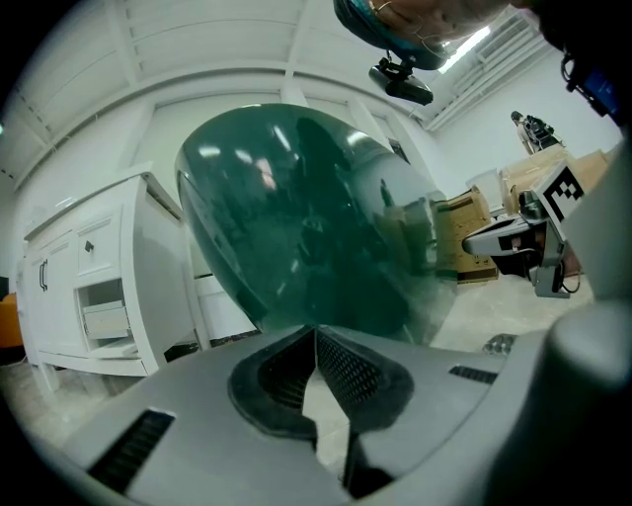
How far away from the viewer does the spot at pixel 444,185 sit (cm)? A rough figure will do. The depth is 180 centimetres.
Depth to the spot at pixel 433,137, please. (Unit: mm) Maybe 2252 millimetres.
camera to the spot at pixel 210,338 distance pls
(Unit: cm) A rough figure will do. About 64 centimetres from the camera.
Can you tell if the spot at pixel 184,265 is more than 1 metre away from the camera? No
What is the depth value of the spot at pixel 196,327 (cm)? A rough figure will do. The depth is 59 centimetres.
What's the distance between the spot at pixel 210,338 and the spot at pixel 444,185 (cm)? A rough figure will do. Around 325 centimetres, point to point.
